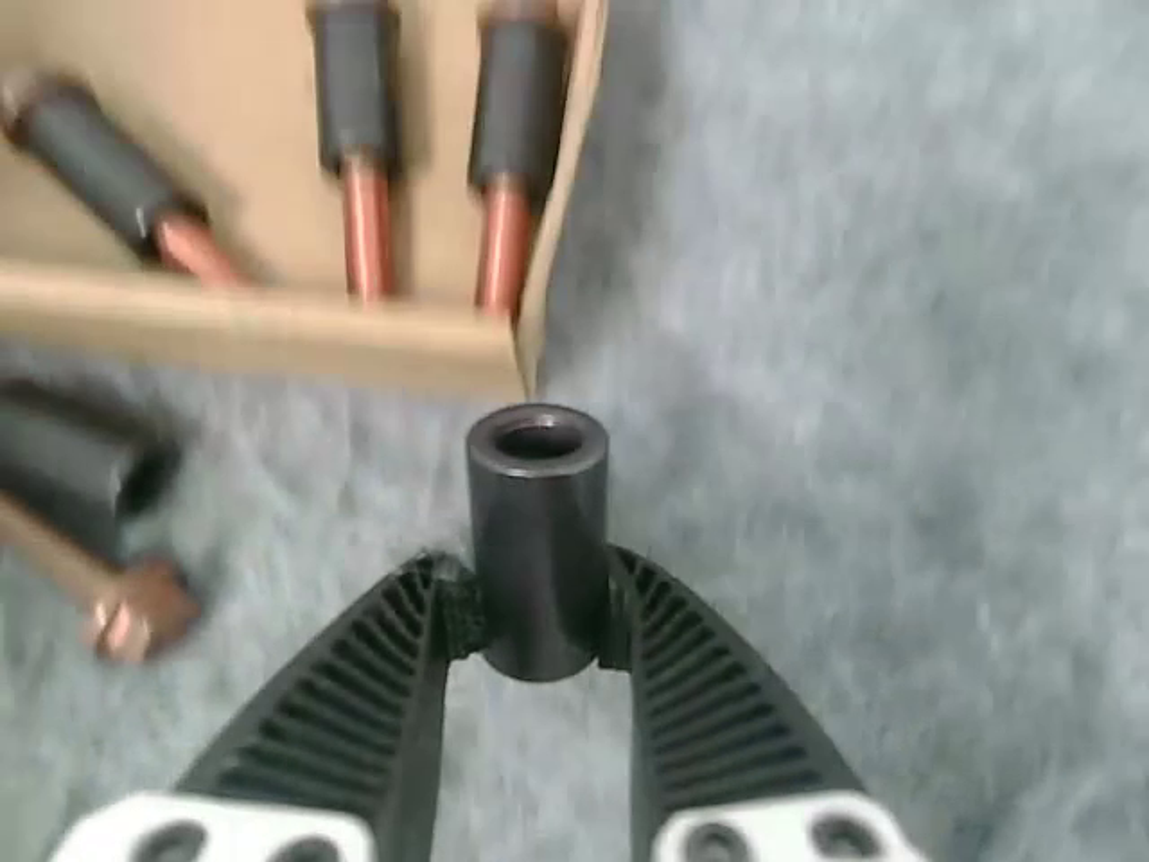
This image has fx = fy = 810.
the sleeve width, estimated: 1.8 centimetres
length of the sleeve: 4.1 centimetres
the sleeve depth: 10.6 centimetres
